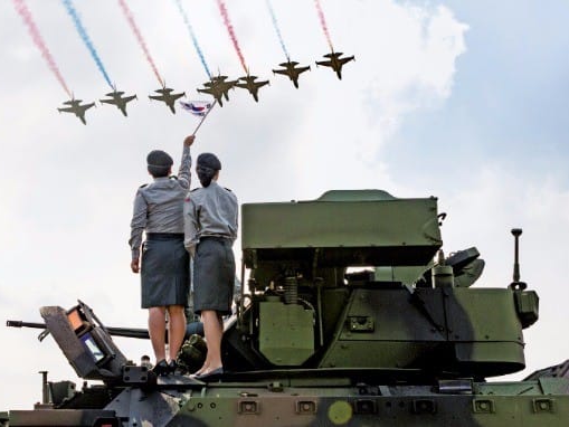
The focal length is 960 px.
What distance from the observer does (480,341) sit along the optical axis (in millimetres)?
9235

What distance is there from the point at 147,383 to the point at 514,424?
117 inches

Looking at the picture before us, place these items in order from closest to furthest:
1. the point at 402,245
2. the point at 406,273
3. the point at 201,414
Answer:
the point at 201,414 → the point at 402,245 → the point at 406,273

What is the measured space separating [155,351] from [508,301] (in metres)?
3.45

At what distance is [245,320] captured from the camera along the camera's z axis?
30.3ft

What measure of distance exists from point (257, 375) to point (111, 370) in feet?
4.25

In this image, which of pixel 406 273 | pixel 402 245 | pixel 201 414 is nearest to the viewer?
pixel 201 414

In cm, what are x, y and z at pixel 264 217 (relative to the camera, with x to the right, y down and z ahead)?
(-19, 4, 884)

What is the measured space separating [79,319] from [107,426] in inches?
67.6

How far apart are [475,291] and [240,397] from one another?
3043 mm

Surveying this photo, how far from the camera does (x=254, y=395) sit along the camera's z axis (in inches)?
305

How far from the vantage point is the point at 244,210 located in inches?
348

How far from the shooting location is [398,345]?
9.15 metres

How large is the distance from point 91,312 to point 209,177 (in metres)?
1.72

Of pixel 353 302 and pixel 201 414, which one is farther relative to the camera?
pixel 353 302

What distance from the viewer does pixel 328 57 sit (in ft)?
117

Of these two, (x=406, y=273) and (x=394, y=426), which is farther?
(x=406, y=273)

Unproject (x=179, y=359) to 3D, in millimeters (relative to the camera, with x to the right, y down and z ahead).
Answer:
(-1071, 1487, 9758)

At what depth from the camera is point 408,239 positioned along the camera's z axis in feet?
28.9

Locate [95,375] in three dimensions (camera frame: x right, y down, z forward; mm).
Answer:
(-1641, 1404, 8299)

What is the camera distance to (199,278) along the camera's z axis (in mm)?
8906

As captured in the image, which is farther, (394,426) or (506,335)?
(506,335)

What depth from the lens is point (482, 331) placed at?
9.27 meters
